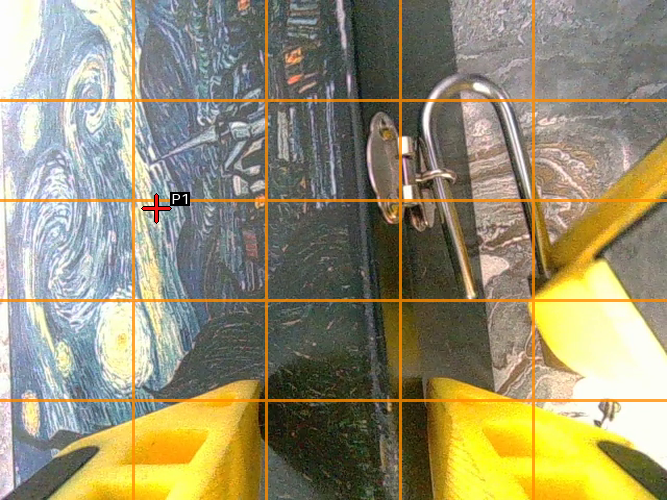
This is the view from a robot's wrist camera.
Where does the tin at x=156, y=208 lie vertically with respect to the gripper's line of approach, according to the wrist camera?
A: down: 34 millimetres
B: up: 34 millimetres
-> B
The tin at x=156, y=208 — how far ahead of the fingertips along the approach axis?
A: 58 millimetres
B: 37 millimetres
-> B
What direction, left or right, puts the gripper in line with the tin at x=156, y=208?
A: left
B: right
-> A
